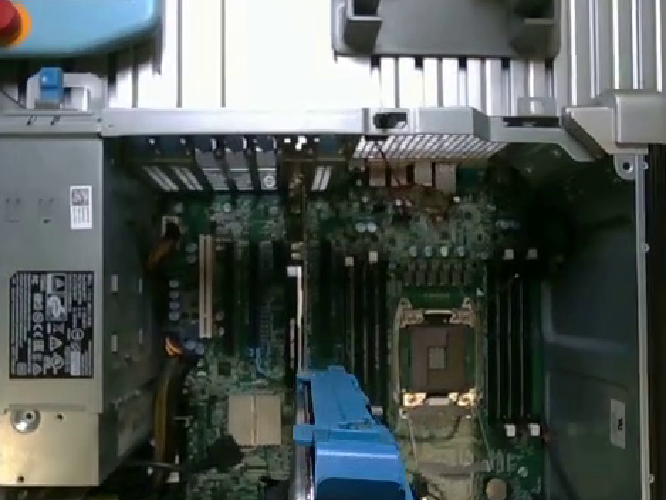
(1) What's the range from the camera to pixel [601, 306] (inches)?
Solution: Roughly 15.9 inches.
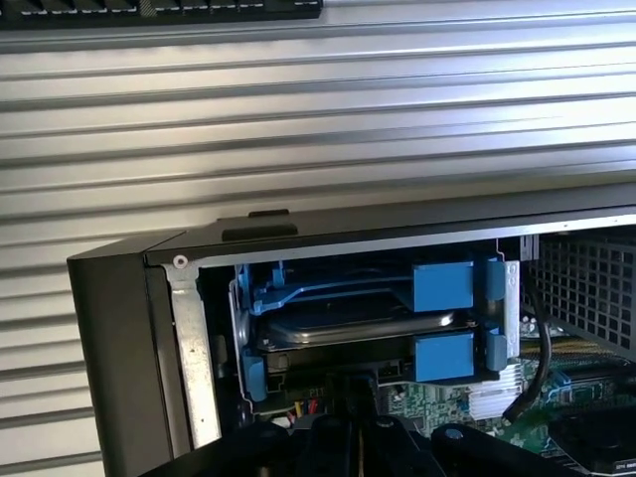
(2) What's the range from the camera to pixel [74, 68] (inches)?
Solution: Roughly 11.2 inches.
